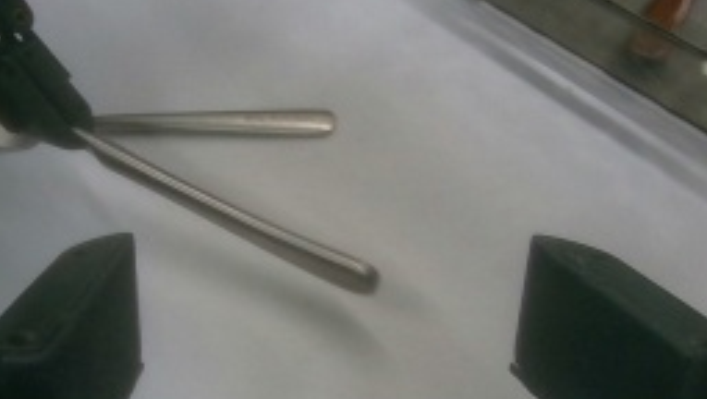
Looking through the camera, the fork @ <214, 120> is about 26.0 cm away.
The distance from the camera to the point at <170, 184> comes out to 23.3 cm.
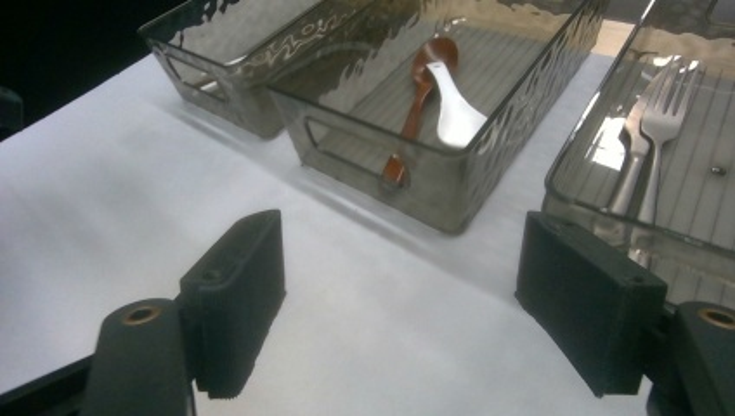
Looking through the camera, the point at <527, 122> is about 26.0 cm away.
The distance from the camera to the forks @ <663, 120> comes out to 27.9 cm.
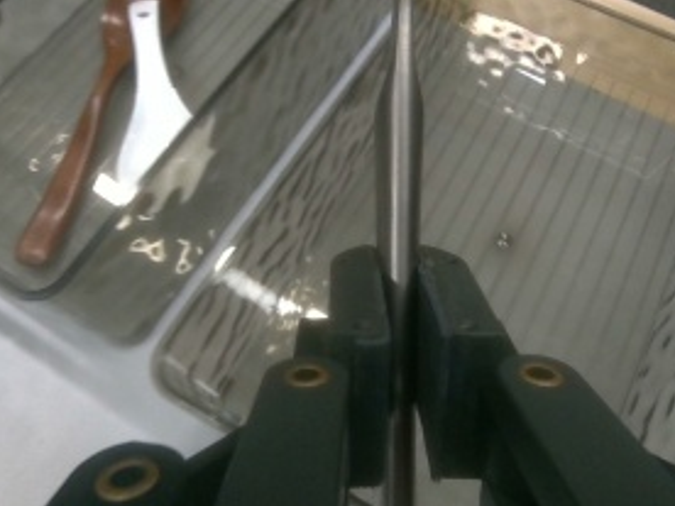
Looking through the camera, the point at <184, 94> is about 27.5 cm away.
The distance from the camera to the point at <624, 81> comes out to 28.2 cm.
